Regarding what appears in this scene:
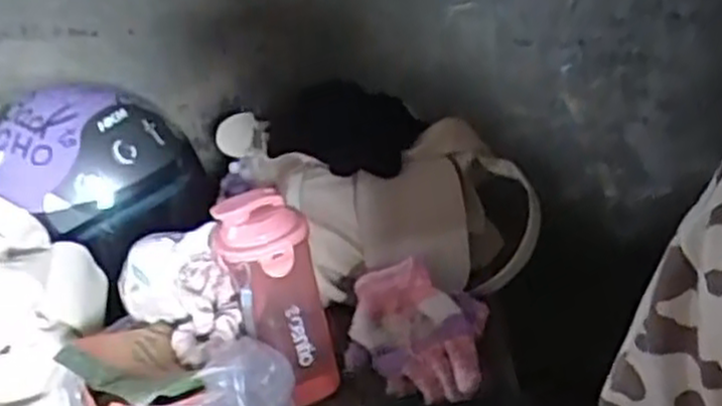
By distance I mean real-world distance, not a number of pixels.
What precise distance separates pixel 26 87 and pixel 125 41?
14.5cm

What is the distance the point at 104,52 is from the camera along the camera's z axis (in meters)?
0.923

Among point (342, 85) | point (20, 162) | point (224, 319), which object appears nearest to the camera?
point (224, 319)

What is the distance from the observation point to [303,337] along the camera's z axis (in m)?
0.704

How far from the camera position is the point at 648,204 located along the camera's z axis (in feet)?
3.480

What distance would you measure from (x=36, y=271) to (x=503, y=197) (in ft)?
1.683

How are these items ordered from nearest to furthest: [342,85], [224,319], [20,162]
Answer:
[224,319] < [20,162] < [342,85]

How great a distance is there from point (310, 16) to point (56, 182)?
1.166ft

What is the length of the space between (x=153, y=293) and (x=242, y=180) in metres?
0.220

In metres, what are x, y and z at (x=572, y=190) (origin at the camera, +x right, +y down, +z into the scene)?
(0.268, -0.015, 1.030)

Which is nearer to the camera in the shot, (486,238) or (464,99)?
(486,238)

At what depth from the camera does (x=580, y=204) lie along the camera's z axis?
1.037 metres

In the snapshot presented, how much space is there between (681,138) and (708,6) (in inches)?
6.25

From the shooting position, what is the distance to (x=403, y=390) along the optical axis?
2.327 feet

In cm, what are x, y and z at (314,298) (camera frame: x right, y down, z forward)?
(-4.2, 8.6, 71.3)

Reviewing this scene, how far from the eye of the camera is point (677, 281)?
30.0 centimetres

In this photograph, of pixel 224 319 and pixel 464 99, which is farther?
pixel 464 99

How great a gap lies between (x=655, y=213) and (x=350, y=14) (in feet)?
1.566

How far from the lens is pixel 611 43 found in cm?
98.0

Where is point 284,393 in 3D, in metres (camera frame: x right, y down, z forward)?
(-0.064, 0.159, 0.662)

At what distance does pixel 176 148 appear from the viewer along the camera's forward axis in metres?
0.860

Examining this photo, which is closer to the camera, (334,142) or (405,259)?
(405,259)

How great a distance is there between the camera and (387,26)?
950 millimetres
